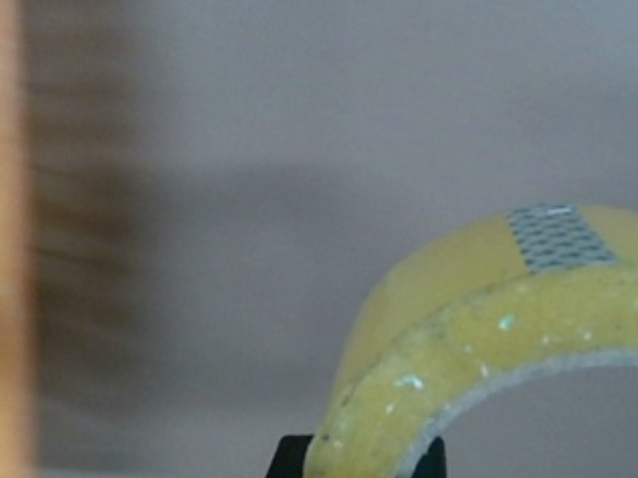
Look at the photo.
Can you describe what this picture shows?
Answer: A close-up of a yellowish roll of tape between two black gripper tips, in front of a plain greyish surface with a blurry orange-brown strip at the left.
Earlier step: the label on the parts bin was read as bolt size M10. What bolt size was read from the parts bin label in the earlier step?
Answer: M10
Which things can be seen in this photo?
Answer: A roll of yellowish tape, black gripper tips, a plain greyish surface and a blurry orange-brown strip.
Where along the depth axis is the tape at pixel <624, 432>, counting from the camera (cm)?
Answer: Around 37.8 cm
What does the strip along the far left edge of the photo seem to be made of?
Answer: Possibly wood
